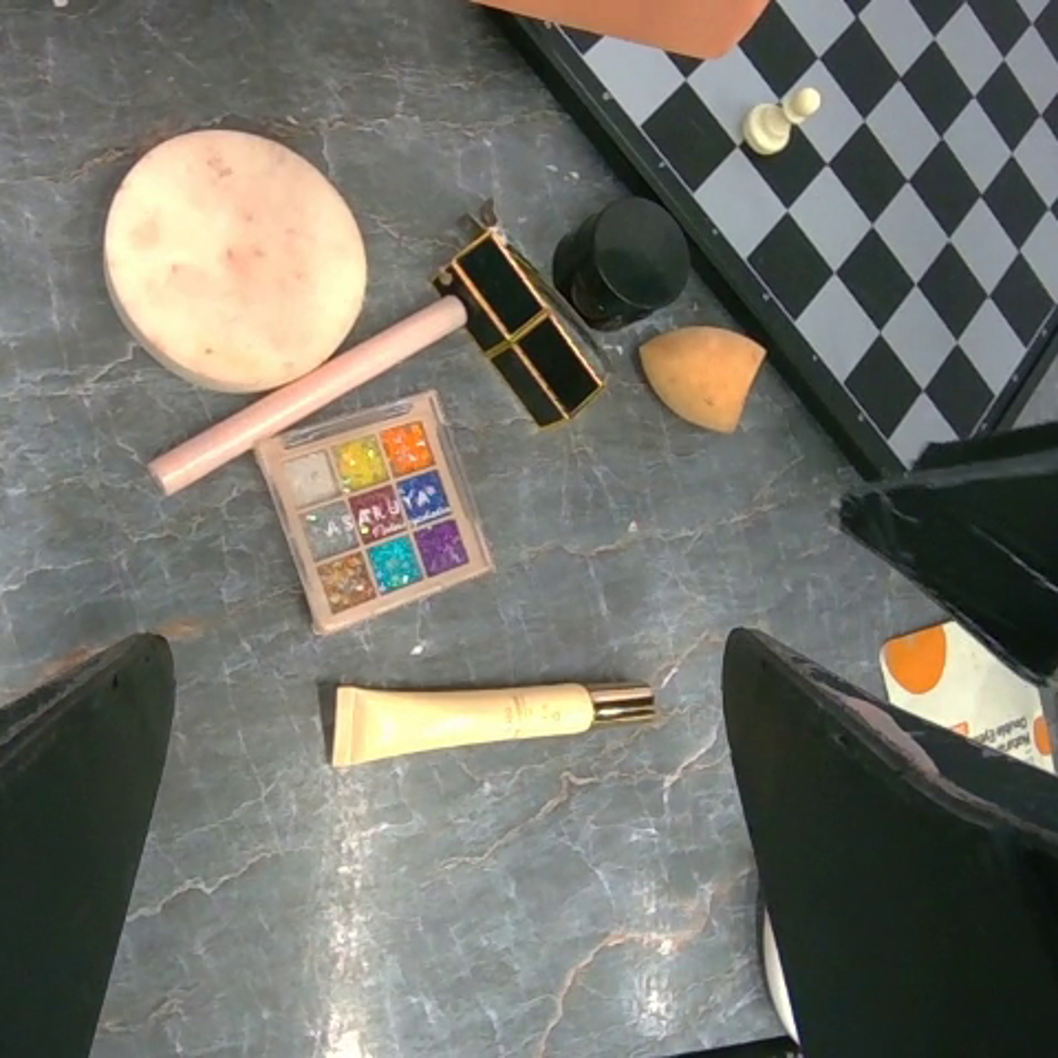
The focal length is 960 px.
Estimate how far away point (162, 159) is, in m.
0.32
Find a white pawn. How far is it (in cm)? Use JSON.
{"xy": [774, 115], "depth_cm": 39.8}
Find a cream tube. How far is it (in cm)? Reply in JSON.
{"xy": [391, 721], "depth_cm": 33.2}
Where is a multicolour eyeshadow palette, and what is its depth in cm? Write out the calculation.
Pixel: (373, 497)
Opposite edges: (344, 418), (405, 602)
Apparent span = √((405 - 344)² + (602 - 418)²) = 194 px
True span ≈ 7.0 cm
Depth = focal length × true span / apparent span = 960 × 7.0 / 194 = 34.6 cm
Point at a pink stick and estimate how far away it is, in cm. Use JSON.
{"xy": [223, 441], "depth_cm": 31.8}
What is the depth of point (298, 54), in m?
0.35
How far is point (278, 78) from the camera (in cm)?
34.8
